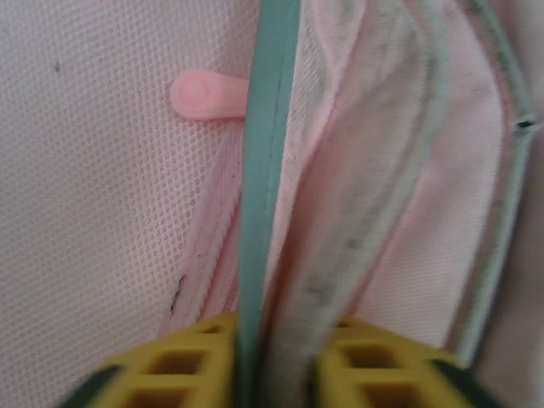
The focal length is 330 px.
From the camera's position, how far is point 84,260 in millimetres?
96

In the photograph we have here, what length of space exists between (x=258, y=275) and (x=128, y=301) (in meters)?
0.043

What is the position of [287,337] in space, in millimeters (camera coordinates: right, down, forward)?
(4, 30, 74)

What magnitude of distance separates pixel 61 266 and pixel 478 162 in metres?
0.143

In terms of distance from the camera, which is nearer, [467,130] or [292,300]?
[292,300]

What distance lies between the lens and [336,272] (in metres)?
0.076

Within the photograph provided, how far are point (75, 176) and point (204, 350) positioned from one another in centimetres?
6.5

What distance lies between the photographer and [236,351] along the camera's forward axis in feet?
0.226

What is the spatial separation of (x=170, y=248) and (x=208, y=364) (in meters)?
0.042

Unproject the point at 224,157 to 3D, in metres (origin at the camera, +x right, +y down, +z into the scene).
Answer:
(-0.013, -0.014, 0.099)

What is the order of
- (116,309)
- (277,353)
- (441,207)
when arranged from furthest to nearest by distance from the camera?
(441,207), (116,309), (277,353)

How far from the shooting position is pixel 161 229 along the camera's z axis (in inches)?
3.85

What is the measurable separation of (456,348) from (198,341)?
92 millimetres

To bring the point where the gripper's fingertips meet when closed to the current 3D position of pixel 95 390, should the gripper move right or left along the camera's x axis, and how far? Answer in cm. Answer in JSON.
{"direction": "left", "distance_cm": 3.2}

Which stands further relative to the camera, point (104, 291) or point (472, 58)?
point (472, 58)

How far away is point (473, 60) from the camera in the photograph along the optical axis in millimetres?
122

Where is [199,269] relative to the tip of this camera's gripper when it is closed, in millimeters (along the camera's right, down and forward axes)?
(-22, -16, 3)

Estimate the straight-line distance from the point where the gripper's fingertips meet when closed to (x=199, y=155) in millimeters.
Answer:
54

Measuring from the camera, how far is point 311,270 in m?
0.077

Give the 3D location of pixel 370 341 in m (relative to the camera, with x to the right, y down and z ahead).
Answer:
(0.021, 0.029, 0.069)

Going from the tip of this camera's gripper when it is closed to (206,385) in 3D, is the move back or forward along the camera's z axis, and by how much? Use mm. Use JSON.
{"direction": "back", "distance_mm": 36}

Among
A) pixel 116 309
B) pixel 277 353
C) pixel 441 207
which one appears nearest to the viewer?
pixel 277 353

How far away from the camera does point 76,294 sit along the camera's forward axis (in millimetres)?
94

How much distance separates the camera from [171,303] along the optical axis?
0.313 ft

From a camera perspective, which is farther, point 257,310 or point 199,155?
point 199,155

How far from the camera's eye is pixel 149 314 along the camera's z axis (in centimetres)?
9.5

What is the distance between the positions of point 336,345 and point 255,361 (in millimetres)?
17
